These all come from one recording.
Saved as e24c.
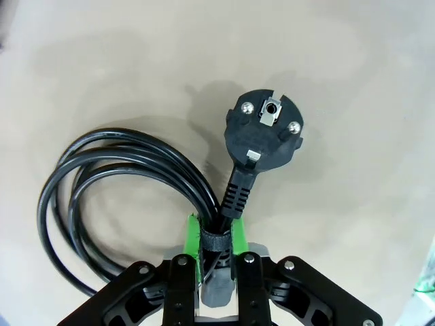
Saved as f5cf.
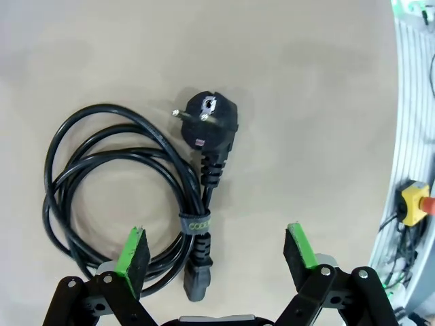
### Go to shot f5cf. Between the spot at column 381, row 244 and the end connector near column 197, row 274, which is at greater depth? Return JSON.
{"value": "spot at column 381, row 244"}

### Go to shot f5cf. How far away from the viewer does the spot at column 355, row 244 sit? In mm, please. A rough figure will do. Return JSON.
{"value_mm": 248}

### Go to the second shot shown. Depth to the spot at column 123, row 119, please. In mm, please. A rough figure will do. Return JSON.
{"value_mm": 159}

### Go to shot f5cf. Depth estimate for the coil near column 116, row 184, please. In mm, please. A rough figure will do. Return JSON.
{"value_mm": 169}

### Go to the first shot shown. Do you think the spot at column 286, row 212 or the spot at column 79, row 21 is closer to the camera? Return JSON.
{"value": "spot at column 79, row 21"}

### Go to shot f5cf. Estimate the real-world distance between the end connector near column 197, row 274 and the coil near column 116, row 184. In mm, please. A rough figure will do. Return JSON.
{"value_mm": 91}

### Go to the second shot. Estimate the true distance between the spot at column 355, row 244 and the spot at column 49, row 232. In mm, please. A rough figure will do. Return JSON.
{"value_mm": 309}

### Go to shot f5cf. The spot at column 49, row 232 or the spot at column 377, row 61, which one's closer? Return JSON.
{"value": "spot at column 49, row 232"}

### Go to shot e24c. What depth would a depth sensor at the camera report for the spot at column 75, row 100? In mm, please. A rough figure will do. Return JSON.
{"value_mm": 137}

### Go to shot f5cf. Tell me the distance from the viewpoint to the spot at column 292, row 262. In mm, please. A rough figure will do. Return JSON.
{"value_mm": 120}

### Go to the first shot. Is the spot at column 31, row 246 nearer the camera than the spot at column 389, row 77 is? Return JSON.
{"value": false}

